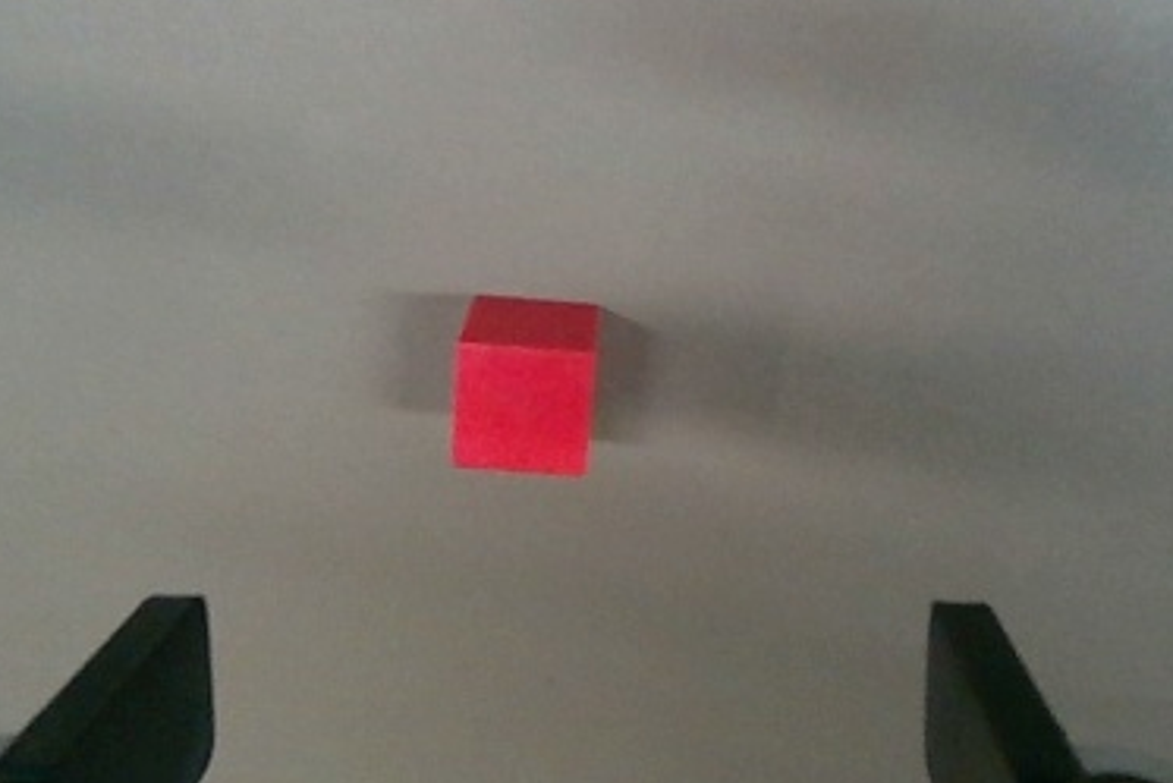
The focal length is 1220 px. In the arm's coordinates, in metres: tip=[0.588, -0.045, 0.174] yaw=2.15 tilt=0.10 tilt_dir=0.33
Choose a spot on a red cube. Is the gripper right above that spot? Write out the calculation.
Red cube: at (526, 388)
Going straight down, the gripper lands at: (623, 347)
Offset right in the image ≈ -0.022 m
Offset up in the image ≈ -0.001 m
Image right, in the arm's axes = (cos(yaw), sin(yaw)) = (cos(2.15), sin(2.15)) = (-0.547, 0.837)
Image up, in the arm's axes = (-sin(yaw), cos(yaw)) = (-0.837, -0.547)
Move = offset right · image right + offset up · image up = -0.022 · (-0.547, 0.837) + (-0.001) · (-0.837, -0.547) = (0.013, -0.018) m
New position = tip + move = (0.588, -0.045) + (0.013, -0.018) = (0.601, -0.063) m
Length of the move = √(0.013² + (-0.018)²) = 0.022 m
Lined up (within 0.02 m)? 0.022 ≥ 0.02, so no
